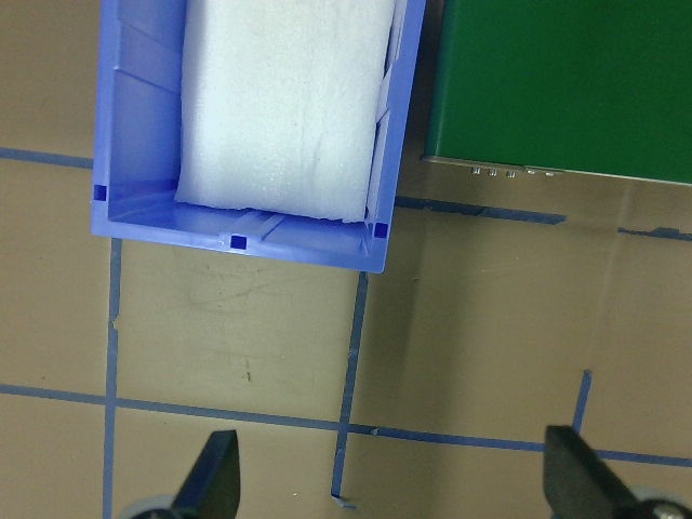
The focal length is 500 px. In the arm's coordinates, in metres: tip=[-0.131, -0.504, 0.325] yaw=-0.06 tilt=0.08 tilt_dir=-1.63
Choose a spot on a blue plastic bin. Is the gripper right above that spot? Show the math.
Blue plastic bin: at (137, 107)
Going straight down, the gripper lands at: (361, 257)
Gap right in the image ≈ -0.161 m
Gap up in the image ≈ 0.129 m
Image right, in the arm's axes = (cos(yaw), sin(yaw)) = (cos(-0.06), sin(-0.06)) = (0.998, -0.060)
Image up, in the arm's axes = (-sin(yaw), cos(yaw)) = (0.060, 0.998)
Move = gap right * image right + gap up * image up = -0.161 * (0.998, -0.060) + 0.129 * (0.060, 0.998) = (-0.153, 0.138) m
New position = tip + move = (-0.131, -0.504) + (-0.153, 0.138) = (-0.284, -0.366) m
Length of the move = sqrt((-0.153)^2 + 0.138^2) = 0.206 m
Lined up (within 0.02 m)? 0.206 >= 0.02, so no
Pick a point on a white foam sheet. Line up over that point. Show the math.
White foam sheet: at (282, 75)
Going straight down, the gripper lands at: (361, 257)
Gap right in the image ≈ -0.067 m
Gap up in the image ≈ 0.161 m
Image right, in the arm's axes = (cos(yaw), sin(yaw)) = (cos(-0.06), sin(-0.06)) = (0.998, -0.060)
Image up, in the arm's axes = (-sin(yaw), cos(yaw)) = (0.060, 0.998)
Move = gap right * image right + gap up * image up = -0.067 * (0.998, -0.060) + 0.161 * (0.060, 0.998) = (-0.057, 0.165) m
New position = tip + move = (-0.131, -0.504) + (-0.057, 0.165) = (-0.188, -0.339) m
Length of the move = sqrt((-0.057)^2 + 0.165^2) = 0.175 m
Lined up before moving (within 0.02 m)? 0.175 >= 0.02, so no
